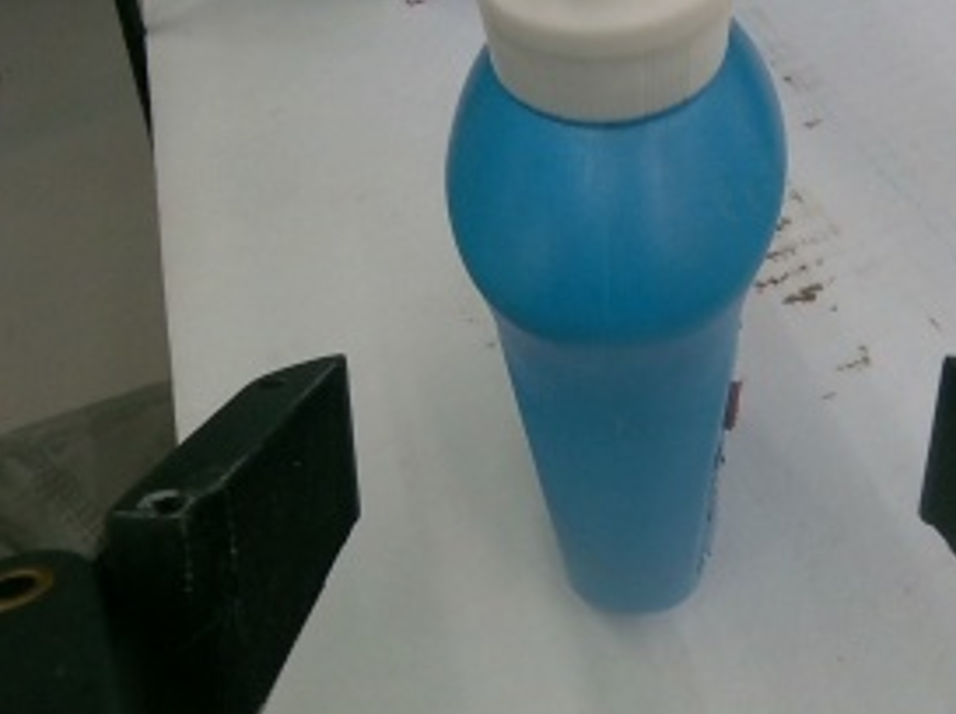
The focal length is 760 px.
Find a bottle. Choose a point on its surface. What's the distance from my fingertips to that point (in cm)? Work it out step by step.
Where the fingertips would meet: at (629, 400), depth ≈ 11.2 cm
Bottle: at (618, 148), depth ≈ 9.7 cm
Ahead = object depth - fingertip depth = 9.7 - 11.2 = -1.5 cm
Right of the fingertips ≈ -0.3 cm
Down from the fingertips ≈ -3.3 cm
Straight-line distance = sqrt(ahead^2 + right^2 + down^2) = sqrt((-1.5)^2 + (-0.3)^2 + (-3.3)^2) = 3.6 cm
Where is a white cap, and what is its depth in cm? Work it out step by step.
Position in the image: (604, 8)
Edges: (488, 29), (726, 29)
Size in the image = 726 - 488 = 238 px
Real size ≈ 2.9 cm
Depth = focal length * real size / size in the image = 760 * 2.9 / 238 = 9.3 cm
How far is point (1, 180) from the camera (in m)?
1.341
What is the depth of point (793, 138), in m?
0.333
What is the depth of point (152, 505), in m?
0.065
